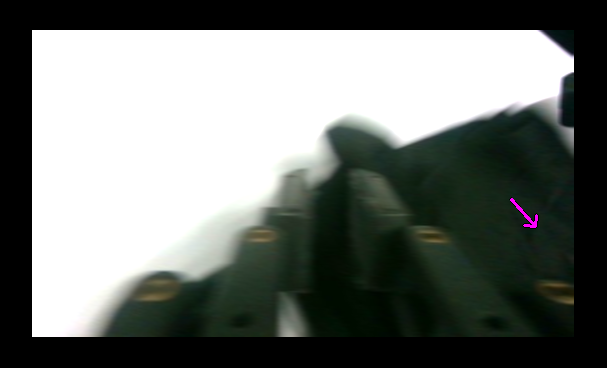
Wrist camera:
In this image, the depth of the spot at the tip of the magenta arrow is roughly 177 mm.
